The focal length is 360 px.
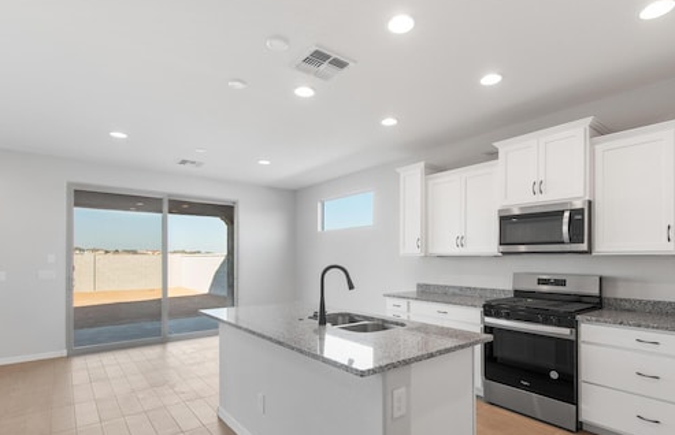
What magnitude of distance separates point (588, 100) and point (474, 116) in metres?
0.94

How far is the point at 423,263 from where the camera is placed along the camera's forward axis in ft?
15.1

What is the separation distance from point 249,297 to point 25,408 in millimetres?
3654

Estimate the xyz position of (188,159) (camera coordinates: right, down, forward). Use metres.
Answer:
(-2.08, -0.80, 5.13)

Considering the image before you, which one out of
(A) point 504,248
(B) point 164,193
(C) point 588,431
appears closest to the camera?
(C) point 588,431

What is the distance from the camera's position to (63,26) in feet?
7.28

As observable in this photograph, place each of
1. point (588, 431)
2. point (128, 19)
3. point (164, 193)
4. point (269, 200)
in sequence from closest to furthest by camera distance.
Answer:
point (128, 19)
point (588, 431)
point (164, 193)
point (269, 200)

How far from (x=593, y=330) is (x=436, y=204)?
6.63ft

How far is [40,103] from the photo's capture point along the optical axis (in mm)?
3325

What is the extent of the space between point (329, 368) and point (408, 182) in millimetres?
2984

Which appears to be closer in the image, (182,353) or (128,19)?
(128,19)

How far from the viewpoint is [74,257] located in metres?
5.15

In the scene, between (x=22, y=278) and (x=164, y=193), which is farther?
(x=164, y=193)

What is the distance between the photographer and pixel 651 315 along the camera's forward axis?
2.57 m

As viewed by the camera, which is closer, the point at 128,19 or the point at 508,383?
the point at 128,19

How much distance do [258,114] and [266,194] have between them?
3635 millimetres

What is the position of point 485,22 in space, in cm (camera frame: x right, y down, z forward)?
(86, -113, 212)

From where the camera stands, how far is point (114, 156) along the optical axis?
500cm

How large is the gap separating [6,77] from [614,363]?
4965mm

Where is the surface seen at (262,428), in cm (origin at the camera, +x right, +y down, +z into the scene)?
(-52, 147, 239)

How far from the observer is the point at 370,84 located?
9.45 ft

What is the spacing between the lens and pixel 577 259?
3.11 m

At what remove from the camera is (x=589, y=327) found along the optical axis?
2545 millimetres
